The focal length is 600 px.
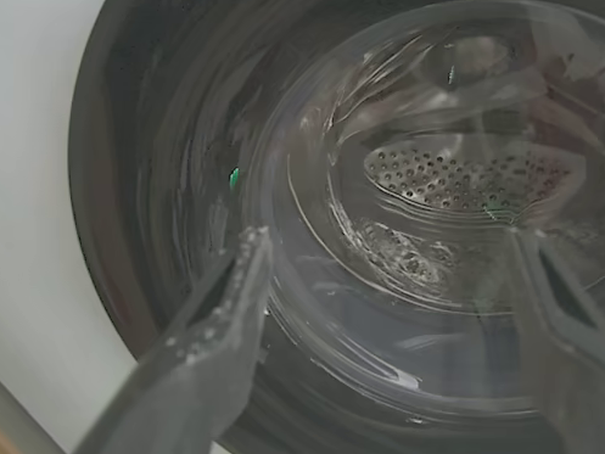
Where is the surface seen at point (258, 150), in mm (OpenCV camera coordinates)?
(-27, -50, 392)

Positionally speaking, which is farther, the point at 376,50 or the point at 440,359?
the point at 440,359

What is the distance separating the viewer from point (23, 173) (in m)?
0.458

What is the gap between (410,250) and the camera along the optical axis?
0.453 m

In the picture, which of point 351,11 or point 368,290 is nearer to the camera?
point 351,11

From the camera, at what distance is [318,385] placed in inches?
18.05

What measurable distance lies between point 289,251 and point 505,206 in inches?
6.29

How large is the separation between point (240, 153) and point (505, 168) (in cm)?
17.7

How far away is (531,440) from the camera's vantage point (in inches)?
16.95

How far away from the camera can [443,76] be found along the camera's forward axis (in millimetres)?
370

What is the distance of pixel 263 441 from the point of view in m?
0.474

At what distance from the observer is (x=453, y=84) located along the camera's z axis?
37.3 centimetres

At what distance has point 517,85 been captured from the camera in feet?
1.177

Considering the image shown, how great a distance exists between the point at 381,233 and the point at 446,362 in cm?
11.8

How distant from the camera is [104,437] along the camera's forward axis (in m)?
0.069

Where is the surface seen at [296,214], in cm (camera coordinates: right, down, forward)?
(-0.3, -0.9, 43.7)

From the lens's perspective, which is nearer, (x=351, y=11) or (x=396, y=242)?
(x=351, y=11)

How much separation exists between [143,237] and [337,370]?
17.3 cm

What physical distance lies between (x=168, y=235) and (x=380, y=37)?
0.612ft

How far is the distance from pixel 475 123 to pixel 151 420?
352 mm

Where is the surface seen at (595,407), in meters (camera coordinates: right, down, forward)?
(0.035, 0.022, 0.068)
